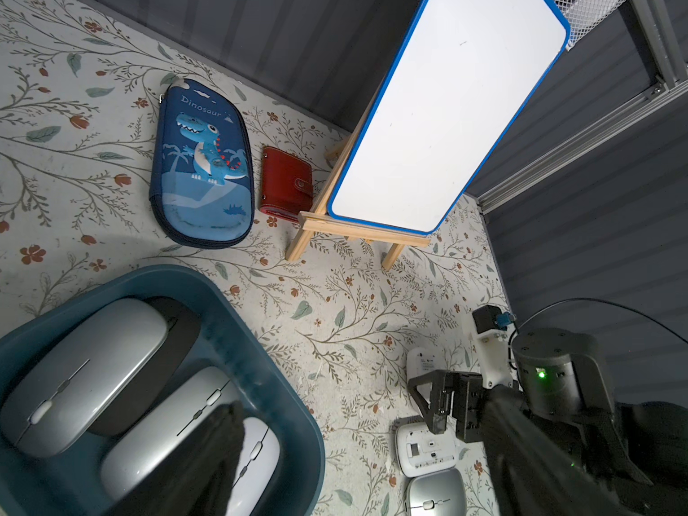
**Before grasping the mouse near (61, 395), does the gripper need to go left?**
yes

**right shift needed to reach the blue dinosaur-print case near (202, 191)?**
no

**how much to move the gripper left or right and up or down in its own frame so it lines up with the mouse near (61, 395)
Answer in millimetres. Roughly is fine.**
left 209, then down 95

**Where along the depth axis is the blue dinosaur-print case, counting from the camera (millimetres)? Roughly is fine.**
348

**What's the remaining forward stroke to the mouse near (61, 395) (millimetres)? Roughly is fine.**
83

